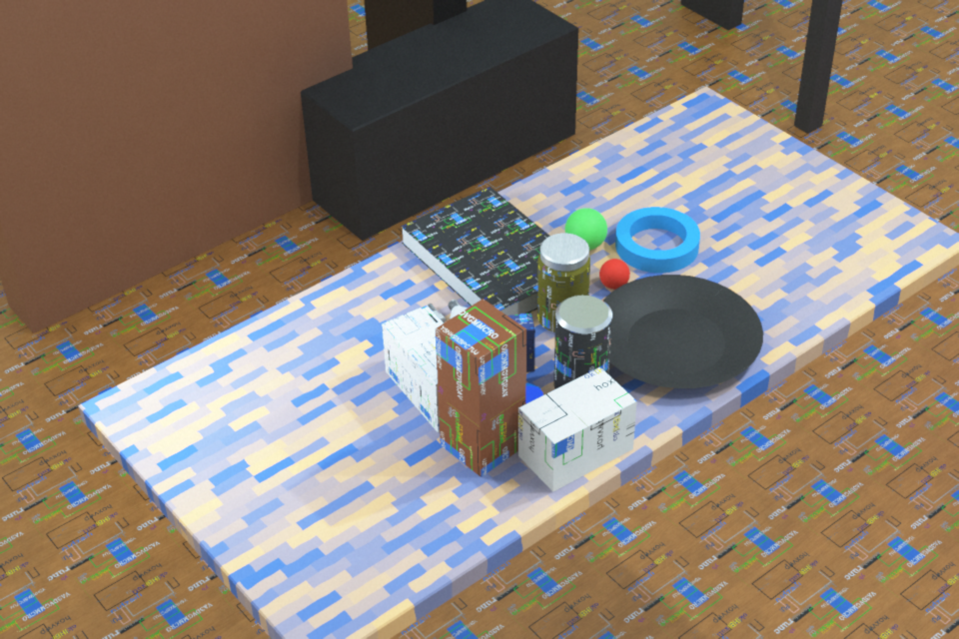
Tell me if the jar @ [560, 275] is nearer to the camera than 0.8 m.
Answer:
No
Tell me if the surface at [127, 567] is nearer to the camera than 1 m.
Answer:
No
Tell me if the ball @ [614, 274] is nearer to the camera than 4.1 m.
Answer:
Yes
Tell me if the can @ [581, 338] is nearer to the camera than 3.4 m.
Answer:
Yes
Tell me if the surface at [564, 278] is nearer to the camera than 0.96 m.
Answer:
No
